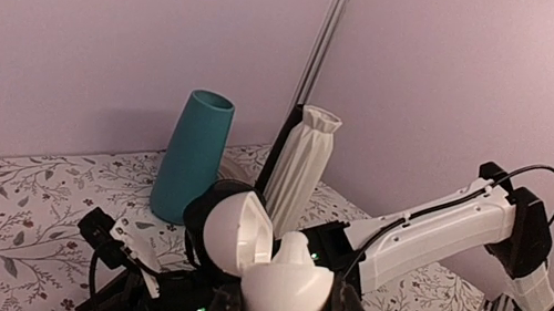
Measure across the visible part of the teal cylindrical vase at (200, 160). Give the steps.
Real span ≈ 8.4 cm
Edges: (168, 148), (218, 168)
Span in the image = √((218 - 168)² + (168 - 148)²) = 54 px
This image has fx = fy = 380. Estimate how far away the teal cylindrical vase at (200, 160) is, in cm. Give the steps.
Distance from the camera = focal length · real span / span in the image = 380 · 8.4 / 54 = 59.1 cm
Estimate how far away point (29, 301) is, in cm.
32.6
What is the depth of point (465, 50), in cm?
80.4
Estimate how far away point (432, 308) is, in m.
0.60
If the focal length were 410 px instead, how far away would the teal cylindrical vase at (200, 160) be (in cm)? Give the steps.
Distance from the camera = focal length · real span / span in the image = 410 · 8.4 / 54 = 63.8 cm
